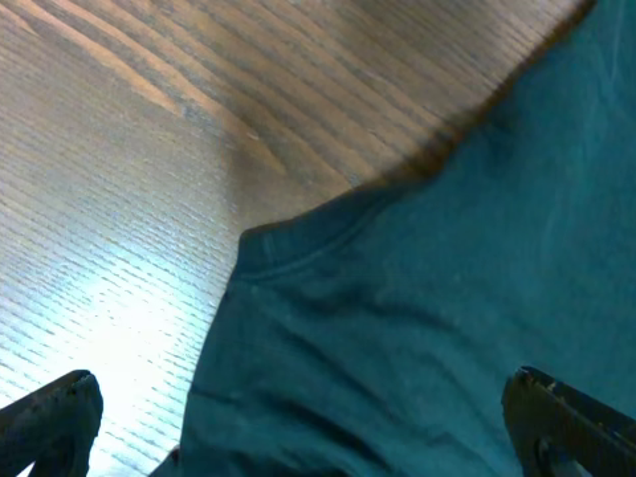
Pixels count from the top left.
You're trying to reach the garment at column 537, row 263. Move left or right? Right
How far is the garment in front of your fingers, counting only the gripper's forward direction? 14.8 centimeters
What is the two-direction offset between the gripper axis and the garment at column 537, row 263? 13.6 centimeters right / 5.0 centimeters down
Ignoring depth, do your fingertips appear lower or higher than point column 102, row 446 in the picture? Higher
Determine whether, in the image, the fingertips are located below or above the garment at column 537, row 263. Below
